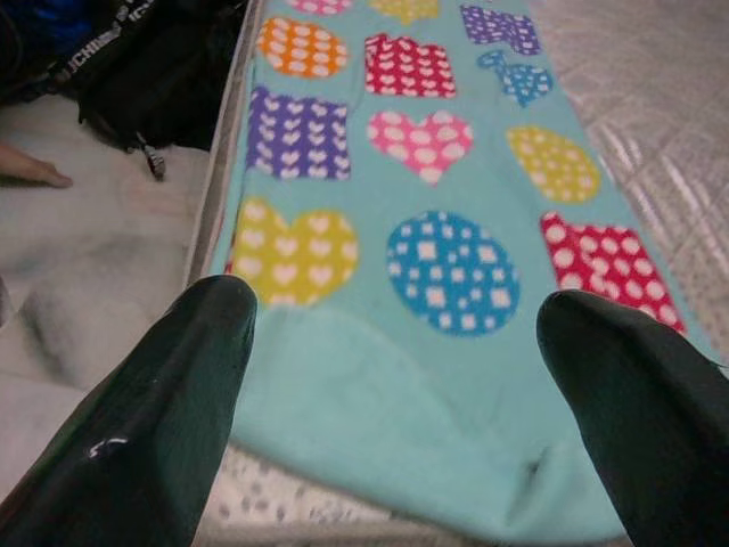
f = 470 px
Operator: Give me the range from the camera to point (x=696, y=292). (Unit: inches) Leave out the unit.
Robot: 19.8
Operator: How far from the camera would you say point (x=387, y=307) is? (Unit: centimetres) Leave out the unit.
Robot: 39.6
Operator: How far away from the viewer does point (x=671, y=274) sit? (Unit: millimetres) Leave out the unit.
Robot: 509
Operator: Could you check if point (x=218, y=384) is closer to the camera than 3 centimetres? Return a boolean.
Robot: false
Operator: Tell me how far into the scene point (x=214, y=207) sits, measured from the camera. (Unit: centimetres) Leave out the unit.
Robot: 44.5
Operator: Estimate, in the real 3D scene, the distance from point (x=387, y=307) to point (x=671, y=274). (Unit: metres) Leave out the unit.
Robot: 0.341
